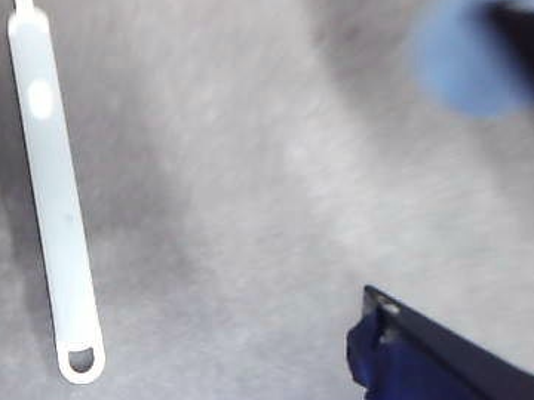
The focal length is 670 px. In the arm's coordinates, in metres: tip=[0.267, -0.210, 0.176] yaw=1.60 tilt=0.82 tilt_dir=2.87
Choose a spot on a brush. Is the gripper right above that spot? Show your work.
Brush: pixel (51, 208)
Where the gripper would land: (56, 396)
Error right in the picture ≈ -0.010 m
Error up in the picture ≈ 0.077 m
Picture right, in the arm's axes = (cos(yaw), sin(yaw)) = (cos(1.60), sin(1.60)) = (-0.029, 1.000)
Picture up, in the arm's axes = (-sin(yaw), cos(yaw)) = (-1.000, -0.029)
Move = error right × picture right + error up × picture up = -0.010 × (-0.029, 1.000) + 0.077 × (-1.000, -0.029) = (-0.077, -0.012) m
Target = tip + move = (0.267, -0.210) + (-0.077, -0.012) = (0.190, -0.222) m
Length of the move = √((-0.077)² + (-0.012)²) = 0.078 m
Lined up (within 0.02 m)? 0.078 ≥ 0.02, so no
